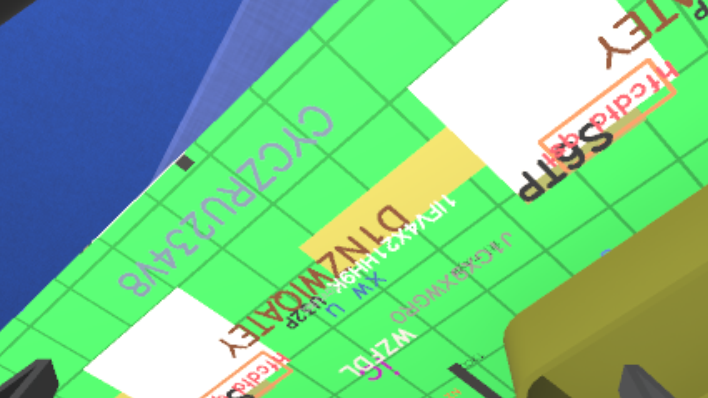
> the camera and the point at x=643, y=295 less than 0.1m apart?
Nope.
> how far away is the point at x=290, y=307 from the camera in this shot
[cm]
Looks like 28.7cm.
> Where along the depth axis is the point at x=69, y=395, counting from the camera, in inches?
The depth is 12.6in.
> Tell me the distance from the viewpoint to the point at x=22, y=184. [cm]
I'd say 111.4cm.
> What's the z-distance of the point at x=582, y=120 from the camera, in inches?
Maybe 9.2in.
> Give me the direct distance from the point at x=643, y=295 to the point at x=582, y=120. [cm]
roughly 6.8cm
